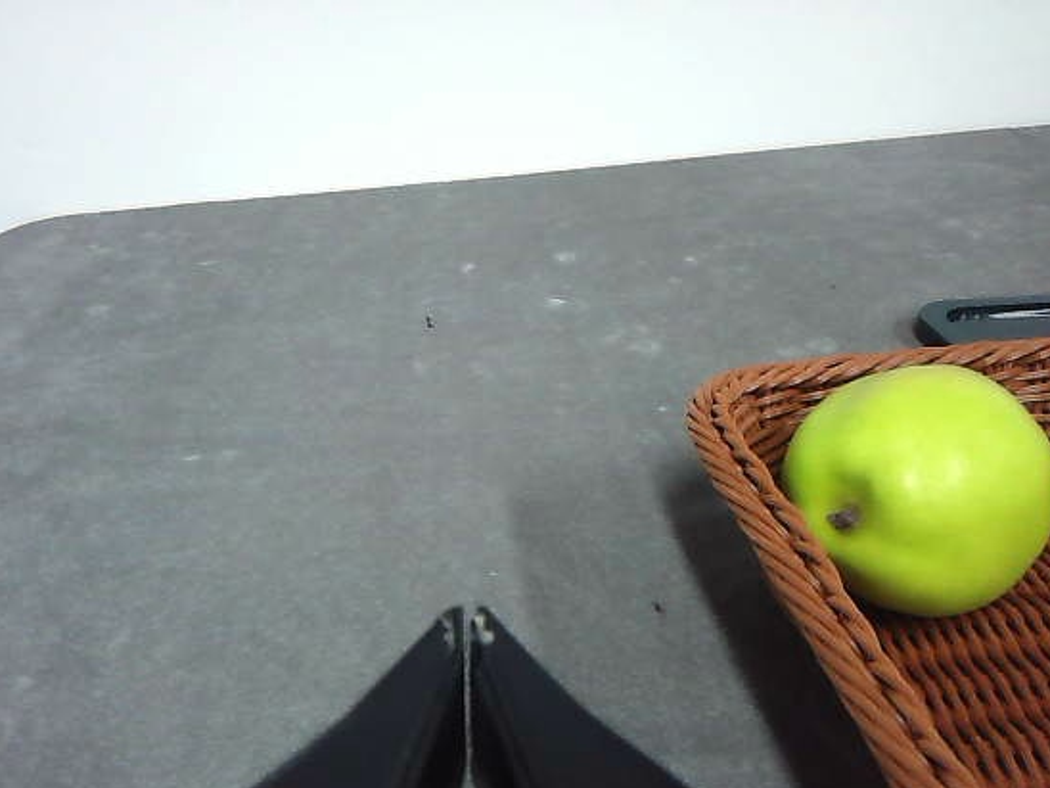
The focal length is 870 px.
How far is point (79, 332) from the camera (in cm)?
52.7
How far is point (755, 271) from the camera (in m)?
0.538
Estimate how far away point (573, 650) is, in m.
0.288
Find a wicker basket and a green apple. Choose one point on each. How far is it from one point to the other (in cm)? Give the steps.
Wicker basket: pixel (957, 700), depth ≈ 24.4 cm
Green apple: pixel (918, 470), depth ≈ 23.3 cm
Offset across the image ≈ 6.7 cm
Depth offset = 24.4 - 23.3 = 1.1 cm
Distance = √(offset across the image² + depth offset²) = √(6.7² + 1.1²) = 6.8 cm
